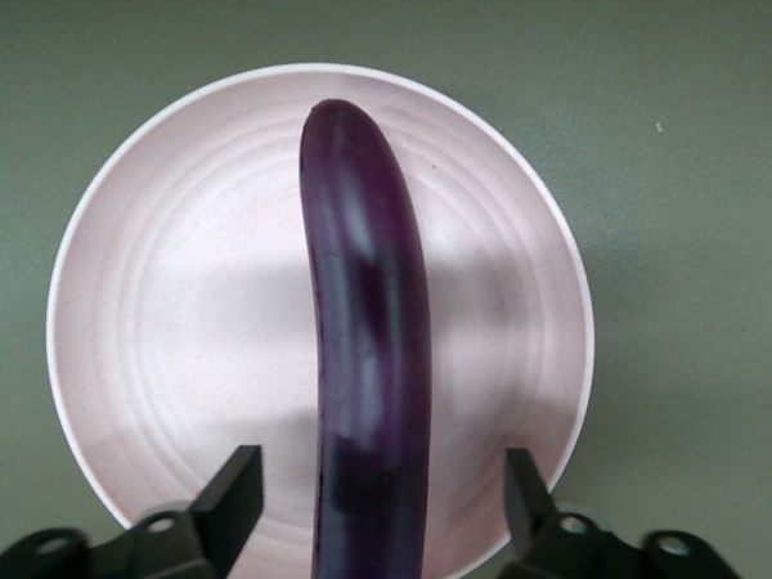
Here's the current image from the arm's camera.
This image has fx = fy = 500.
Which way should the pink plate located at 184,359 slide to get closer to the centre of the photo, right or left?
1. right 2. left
1
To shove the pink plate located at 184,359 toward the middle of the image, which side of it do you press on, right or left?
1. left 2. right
1
